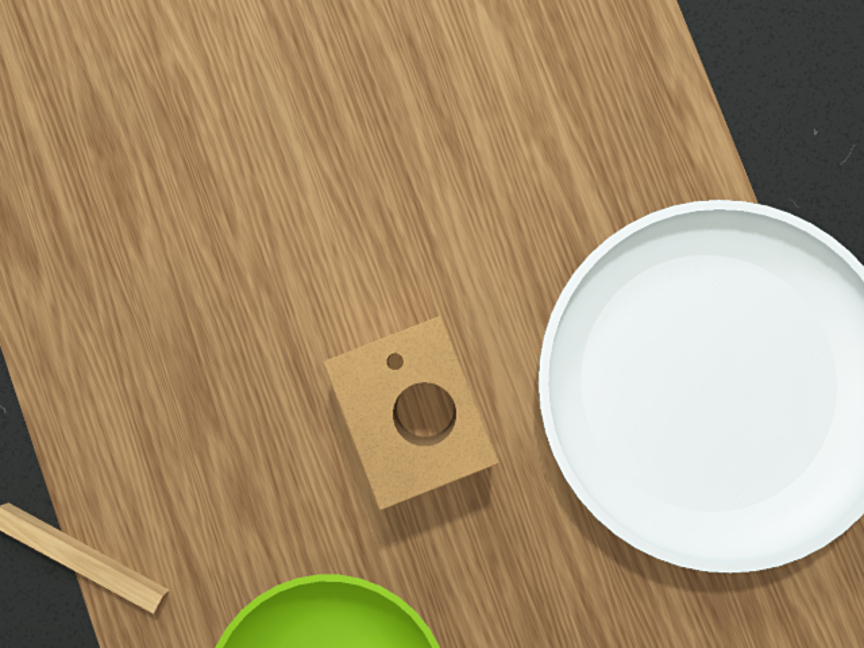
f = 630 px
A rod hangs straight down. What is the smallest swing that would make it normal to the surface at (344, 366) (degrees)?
0

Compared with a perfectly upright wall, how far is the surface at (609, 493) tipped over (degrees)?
62

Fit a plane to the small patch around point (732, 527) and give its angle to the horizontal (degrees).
22

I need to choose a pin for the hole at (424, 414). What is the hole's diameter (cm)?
3

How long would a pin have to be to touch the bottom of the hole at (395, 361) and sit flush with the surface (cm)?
1

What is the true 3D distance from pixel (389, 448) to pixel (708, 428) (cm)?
15

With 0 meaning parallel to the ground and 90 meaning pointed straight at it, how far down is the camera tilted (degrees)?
87

